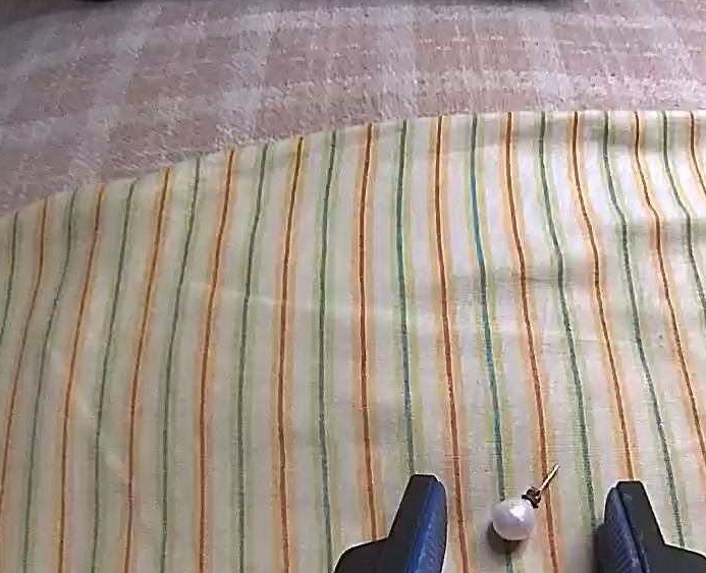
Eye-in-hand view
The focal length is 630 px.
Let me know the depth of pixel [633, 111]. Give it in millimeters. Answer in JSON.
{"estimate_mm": 168}
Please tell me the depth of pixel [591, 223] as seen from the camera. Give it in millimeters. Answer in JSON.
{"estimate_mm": 152}
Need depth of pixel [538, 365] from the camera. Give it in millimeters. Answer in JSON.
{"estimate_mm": 134}
